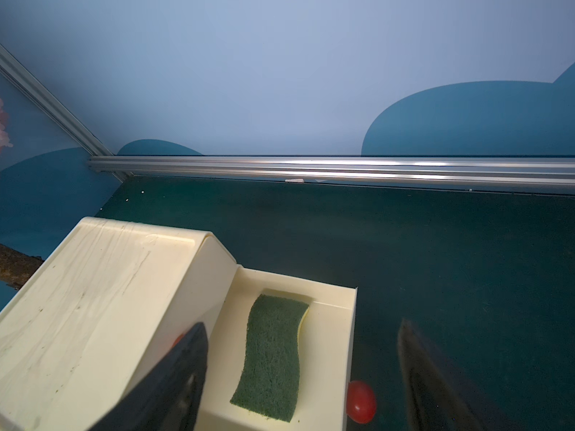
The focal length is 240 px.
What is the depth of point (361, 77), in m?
0.37
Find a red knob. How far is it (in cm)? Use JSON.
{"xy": [362, 400], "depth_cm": 23.0}
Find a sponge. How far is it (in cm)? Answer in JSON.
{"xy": [273, 353], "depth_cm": 28.0}
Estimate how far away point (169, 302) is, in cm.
21.5
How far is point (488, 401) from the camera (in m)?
0.06
